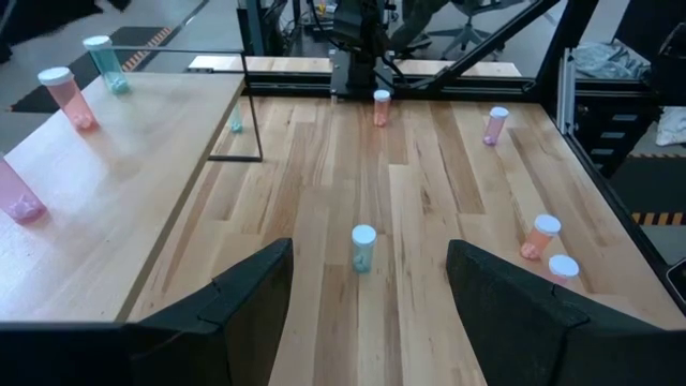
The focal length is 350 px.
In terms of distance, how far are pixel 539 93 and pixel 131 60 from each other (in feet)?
9.748

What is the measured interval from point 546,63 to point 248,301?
0.741 m

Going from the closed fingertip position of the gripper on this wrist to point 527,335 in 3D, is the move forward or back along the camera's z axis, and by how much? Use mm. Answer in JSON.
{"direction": "back", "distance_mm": 41}

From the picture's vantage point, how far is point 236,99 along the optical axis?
1.394ft

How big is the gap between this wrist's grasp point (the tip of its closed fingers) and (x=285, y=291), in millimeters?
31

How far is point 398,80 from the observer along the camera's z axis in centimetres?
70.9

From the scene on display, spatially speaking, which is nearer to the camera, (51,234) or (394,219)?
(51,234)

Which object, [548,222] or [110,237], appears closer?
[110,237]

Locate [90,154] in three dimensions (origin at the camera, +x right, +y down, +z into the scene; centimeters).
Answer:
(-25.1, -4.0, 33.8)

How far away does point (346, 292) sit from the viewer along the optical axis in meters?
0.397

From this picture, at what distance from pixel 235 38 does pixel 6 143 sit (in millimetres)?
1819

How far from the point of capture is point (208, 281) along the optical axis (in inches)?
16.02

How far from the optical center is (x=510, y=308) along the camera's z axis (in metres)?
0.074

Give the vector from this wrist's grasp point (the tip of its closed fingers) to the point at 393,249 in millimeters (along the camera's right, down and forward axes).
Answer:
(51, 49, 331)

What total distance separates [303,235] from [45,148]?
0.289 metres

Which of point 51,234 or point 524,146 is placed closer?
point 51,234

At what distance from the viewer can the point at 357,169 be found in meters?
0.547

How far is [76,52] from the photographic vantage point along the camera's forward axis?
8.932ft

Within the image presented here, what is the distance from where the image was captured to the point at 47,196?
0.293 m

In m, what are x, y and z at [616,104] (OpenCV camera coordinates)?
(0.534, -0.180, 0.675)

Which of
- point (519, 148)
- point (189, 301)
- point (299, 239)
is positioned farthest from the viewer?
point (519, 148)

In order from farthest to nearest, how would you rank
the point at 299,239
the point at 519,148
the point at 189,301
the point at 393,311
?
the point at 519,148
the point at 299,239
the point at 393,311
the point at 189,301

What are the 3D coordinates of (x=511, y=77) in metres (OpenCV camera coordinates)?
(0.344, -0.245, 0.714)

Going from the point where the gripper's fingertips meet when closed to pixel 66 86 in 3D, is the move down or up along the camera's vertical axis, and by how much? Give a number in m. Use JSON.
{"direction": "up", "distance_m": 0.128}

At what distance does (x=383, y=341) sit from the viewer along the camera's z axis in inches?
14.08

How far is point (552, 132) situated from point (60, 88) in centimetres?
71.3

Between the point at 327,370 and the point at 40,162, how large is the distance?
0.343m
